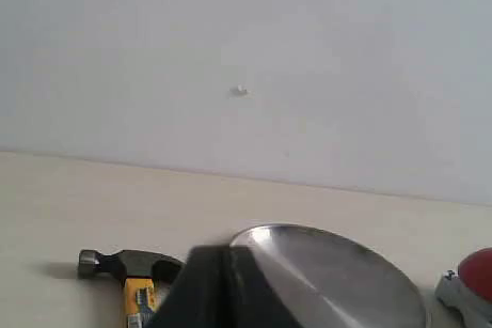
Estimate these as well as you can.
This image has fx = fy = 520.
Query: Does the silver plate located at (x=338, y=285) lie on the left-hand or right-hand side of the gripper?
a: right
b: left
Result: a
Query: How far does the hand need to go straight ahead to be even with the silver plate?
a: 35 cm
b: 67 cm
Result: a
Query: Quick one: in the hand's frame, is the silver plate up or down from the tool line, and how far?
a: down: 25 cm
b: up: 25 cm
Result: a
